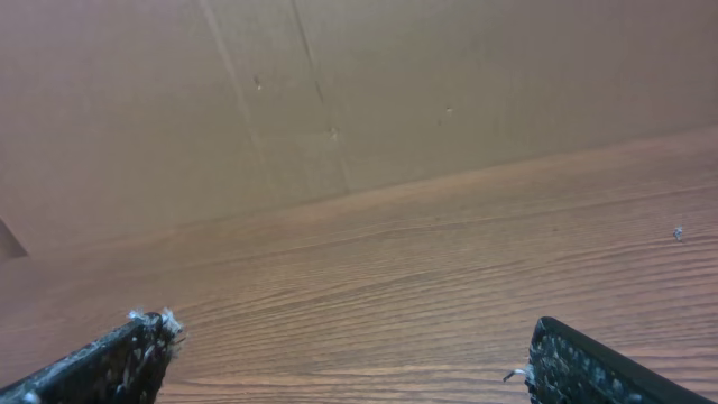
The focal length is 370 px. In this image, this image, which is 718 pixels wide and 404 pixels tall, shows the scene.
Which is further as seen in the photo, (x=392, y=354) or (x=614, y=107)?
(x=614, y=107)

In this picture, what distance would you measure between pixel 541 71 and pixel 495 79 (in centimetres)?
6.3

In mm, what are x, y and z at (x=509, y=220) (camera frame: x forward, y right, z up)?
(446, 189, -25)

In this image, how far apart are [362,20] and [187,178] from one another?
16.95 inches

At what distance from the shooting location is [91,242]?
804mm

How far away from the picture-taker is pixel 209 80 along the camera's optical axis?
1.986 ft

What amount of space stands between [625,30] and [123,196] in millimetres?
898

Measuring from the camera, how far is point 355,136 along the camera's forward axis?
60.6 centimetres

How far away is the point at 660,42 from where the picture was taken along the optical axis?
1.582ft

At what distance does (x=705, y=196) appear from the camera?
38.4 centimetres

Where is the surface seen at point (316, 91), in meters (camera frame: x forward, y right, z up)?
(0.584, -0.062, 0.174)

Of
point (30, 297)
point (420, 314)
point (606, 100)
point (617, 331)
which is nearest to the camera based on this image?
point (617, 331)

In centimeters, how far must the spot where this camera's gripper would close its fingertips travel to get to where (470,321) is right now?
26.2

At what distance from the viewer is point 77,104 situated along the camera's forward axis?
663 millimetres

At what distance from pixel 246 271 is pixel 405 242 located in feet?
0.750

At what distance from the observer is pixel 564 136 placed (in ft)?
1.820

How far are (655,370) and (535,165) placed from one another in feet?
1.190

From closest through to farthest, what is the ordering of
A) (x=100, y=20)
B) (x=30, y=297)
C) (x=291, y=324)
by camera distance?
(x=291, y=324)
(x=100, y=20)
(x=30, y=297)

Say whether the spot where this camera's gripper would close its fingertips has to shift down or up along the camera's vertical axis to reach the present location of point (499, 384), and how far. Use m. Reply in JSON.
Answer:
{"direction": "down", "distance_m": 0.100}

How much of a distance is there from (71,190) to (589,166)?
951mm

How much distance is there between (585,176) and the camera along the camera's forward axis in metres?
0.488

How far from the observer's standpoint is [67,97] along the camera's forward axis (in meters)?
0.658

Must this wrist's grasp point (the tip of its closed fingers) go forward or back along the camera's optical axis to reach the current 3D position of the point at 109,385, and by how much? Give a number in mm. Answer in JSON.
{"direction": "back", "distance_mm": 24}

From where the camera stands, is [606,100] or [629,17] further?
[606,100]

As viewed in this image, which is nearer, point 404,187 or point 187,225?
point 404,187

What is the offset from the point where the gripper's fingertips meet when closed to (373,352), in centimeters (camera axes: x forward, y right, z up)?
(22.9, 1.6, -10.1)

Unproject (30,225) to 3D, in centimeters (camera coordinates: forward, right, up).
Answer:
(80.9, -73.0, -5.6)
